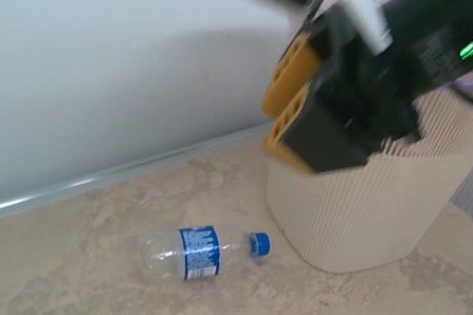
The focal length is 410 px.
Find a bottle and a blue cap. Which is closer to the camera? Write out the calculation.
Bottle: pixel (200, 252), depth ≈ 47.0 cm
Blue cap: pixel (259, 239), depth ≈ 52.0 cm
Compare the depths: 47.0 < 52.0
Closer to the camera: bottle
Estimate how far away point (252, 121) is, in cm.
87.6
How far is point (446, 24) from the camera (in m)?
0.207
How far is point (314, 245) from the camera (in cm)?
52.7
